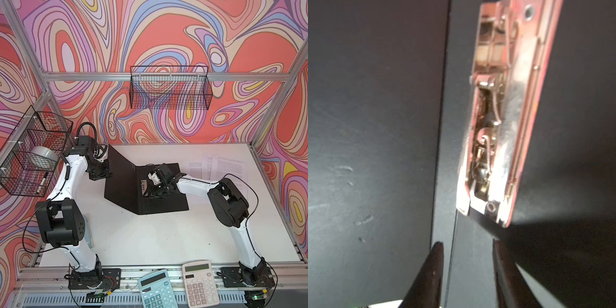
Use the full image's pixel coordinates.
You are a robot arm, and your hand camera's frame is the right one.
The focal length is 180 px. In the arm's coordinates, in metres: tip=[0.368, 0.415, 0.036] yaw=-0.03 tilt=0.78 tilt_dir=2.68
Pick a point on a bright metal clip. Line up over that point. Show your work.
Bright metal clip: pixel (504, 117)
Where the gripper would land: (485, 232)
Error right in the picture ≈ 0.011 m
Error up in the picture ≈ 0.065 m
Picture right, in the arm's axes = (cos(yaw), sin(yaw)) = (cos(-0.03), sin(-0.03)) = (1.000, -0.030)
Picture up, in the arm's axes = (-sin(yaw), cos(yaw)) = (0.030, 1.000)
Move = error right × picture right + error up × picture up = 0.011 × (1.000, -0.030) + 0.065 × (0.030, 1.000) = (0.013, 0.065) m
New position = tip + move = (0.368, 0.415) + (0.013, 0.065) = (0.381, 0.480) m
Distance to move = √(0.013² + 0.065²) = 0.066 m
Lined up before the move (within 0.02 m)? 0.066 ≥ 0.02, so no
